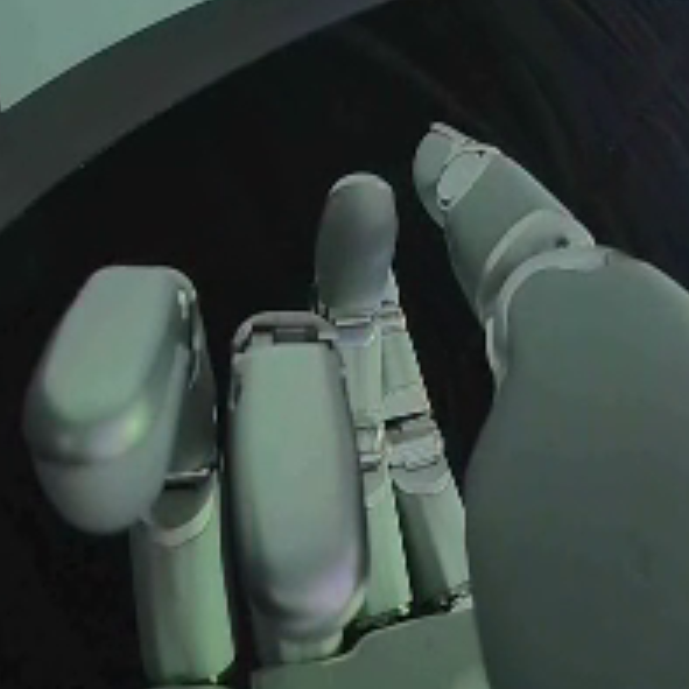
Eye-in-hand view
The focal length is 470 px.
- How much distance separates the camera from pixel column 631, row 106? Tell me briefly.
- Roughly 113.7 cm.
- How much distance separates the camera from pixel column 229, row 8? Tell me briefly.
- Roughly 28.7 cm.
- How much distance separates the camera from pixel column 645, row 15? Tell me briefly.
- Roughly 136.8 cm.
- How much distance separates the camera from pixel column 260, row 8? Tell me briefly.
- Roughly 31.0 cm.
